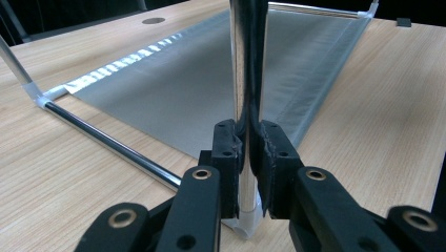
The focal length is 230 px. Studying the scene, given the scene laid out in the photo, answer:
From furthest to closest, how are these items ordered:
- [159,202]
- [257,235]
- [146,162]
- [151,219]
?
[146,162]
[159,202]
[257,235]
[151,219]

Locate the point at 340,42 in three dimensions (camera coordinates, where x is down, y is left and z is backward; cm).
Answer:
(-13.0, -18.0, -35.1)

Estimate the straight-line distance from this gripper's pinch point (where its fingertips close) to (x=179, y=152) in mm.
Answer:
89

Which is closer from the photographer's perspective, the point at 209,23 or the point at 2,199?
the point at 2,199

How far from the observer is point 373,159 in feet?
0.565

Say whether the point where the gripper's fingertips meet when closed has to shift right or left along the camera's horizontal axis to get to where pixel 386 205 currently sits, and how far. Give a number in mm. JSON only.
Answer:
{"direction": "right", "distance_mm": 94}

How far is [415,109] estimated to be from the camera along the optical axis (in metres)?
0.217

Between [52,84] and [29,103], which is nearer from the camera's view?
[29,103]

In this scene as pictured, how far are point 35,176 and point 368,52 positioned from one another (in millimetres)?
407

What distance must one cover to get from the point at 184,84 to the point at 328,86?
0.165 metres

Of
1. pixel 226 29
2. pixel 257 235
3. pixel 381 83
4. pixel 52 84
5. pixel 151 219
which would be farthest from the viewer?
pixel 226 29

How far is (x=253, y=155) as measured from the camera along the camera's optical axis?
91 millimetres

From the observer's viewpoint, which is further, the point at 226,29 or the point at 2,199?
the point at 226,29

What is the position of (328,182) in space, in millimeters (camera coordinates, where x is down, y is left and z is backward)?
(16, -31, -67)

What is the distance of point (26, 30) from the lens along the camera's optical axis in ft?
4.344

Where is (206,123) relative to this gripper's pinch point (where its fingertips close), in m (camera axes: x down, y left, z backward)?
(-0.010, 0.025, -0.101)

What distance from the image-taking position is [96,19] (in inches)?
63.97

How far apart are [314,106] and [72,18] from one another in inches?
73.96

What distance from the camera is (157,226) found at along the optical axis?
65mm

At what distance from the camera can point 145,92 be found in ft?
0.870

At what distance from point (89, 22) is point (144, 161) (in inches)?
73.42

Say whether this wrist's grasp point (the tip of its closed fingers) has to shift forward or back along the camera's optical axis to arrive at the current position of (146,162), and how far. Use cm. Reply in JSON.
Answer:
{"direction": "forward", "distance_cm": 6.2}

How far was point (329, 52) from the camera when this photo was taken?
1.069 ft

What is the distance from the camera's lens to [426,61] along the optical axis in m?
0.293

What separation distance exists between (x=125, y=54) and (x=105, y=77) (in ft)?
0.279

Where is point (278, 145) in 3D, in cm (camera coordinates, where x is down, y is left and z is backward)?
(0.7, -2.0, -8.3)

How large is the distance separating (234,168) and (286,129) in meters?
0.135
